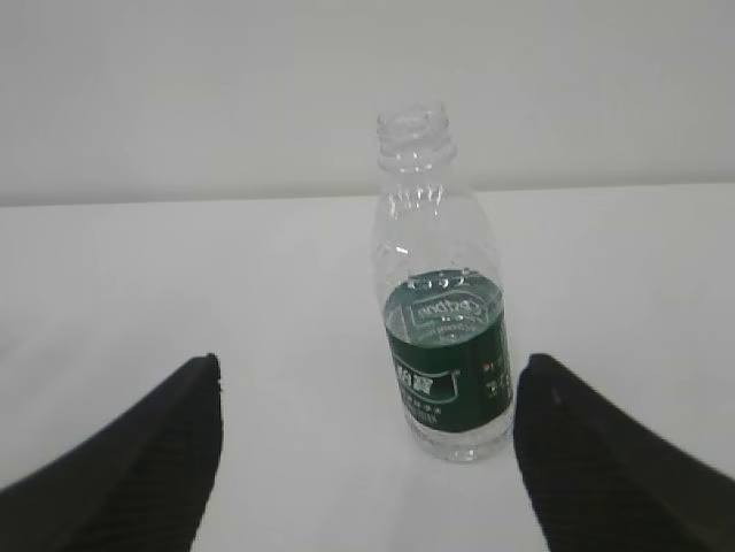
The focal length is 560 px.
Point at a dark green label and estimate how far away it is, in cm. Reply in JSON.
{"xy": [445, 324], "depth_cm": 25.1}
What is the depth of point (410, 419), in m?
0.30
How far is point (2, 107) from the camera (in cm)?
60.7
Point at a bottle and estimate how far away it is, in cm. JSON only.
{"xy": [434, 253], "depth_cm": 24.6}
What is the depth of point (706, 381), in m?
0.30
